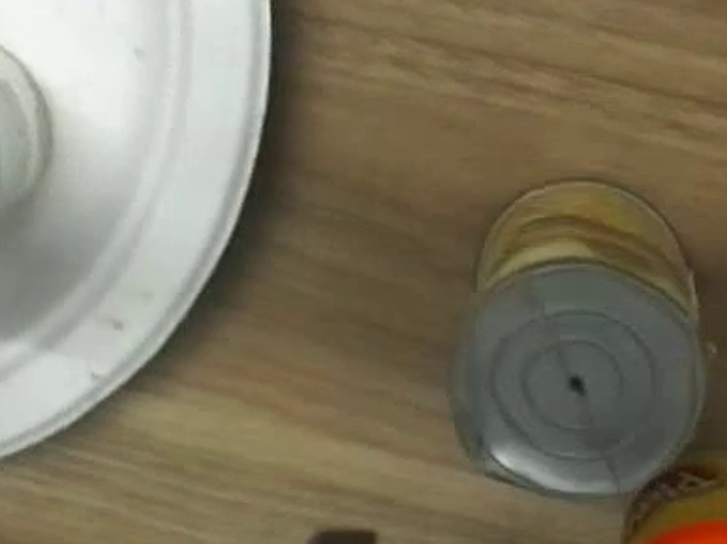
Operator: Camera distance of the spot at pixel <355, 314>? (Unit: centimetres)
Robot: Roughly 30.8 centimetres.
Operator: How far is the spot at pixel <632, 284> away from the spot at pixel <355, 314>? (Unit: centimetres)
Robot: Somewhere around 9.2 centimetres.
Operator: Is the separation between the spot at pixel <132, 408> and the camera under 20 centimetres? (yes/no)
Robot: no
